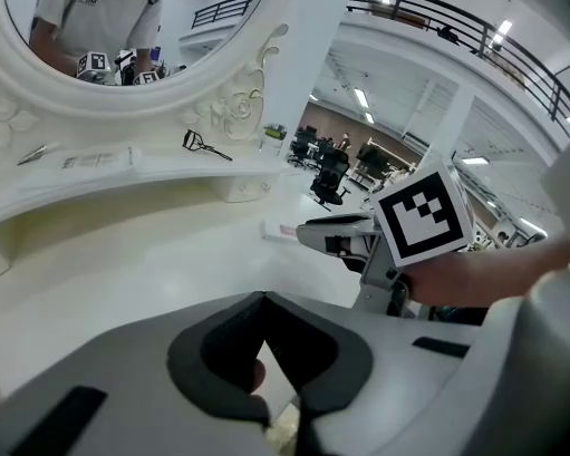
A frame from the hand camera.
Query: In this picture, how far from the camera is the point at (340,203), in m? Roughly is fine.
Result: 2.89 m or so.
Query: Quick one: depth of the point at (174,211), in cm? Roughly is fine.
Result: The depth is 26 cm.
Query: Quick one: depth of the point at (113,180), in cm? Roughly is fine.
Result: Roughly 13 cm from the viewpoint.
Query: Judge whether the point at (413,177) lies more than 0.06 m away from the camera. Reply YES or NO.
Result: YES
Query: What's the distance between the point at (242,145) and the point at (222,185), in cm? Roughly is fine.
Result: I'd say 14 cm.
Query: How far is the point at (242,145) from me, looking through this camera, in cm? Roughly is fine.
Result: Estimated at 39 cm.
